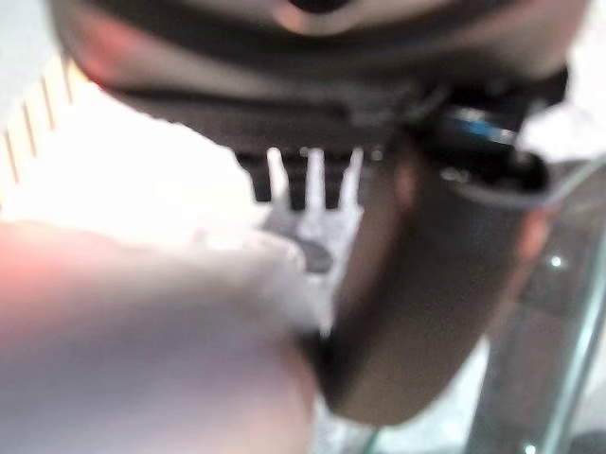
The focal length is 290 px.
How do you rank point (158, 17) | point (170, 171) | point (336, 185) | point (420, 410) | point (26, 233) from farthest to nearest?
point (170, 171)
point (336, 185)
point (420, 410)
point (26, 233)
point (158, 17)

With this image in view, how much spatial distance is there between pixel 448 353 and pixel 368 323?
0.065 ft

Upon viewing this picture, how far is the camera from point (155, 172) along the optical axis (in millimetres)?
571

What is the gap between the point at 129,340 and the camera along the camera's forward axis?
0.157ft

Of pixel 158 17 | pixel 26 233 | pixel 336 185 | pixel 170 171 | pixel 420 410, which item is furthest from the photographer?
pixel 170 171

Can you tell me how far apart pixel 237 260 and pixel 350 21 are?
0.277 ft

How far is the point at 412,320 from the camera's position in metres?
0.06

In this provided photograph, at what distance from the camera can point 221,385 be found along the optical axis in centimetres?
5.3

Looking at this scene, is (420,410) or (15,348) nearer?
(15,348)

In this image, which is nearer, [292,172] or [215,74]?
[215,74]

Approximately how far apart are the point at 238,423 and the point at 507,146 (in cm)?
7.7

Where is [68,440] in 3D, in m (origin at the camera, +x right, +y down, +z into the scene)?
(-0.034, 0.028, 0.038)

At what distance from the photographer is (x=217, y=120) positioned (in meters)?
0.06

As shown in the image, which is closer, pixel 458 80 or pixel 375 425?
pixel 458 80

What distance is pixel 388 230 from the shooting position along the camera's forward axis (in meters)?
0.05

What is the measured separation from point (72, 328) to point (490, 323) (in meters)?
0.08

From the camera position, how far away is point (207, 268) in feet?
0.26

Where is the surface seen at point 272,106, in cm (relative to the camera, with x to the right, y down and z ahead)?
(-0.9, -2.5, 5.5)

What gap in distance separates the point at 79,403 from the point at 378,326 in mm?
55

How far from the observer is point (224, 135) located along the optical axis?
0.07 meters

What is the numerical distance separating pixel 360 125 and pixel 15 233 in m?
0.08

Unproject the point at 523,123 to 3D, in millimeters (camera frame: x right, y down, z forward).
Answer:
(36, -20, 50)

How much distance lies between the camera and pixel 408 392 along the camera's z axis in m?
0.08
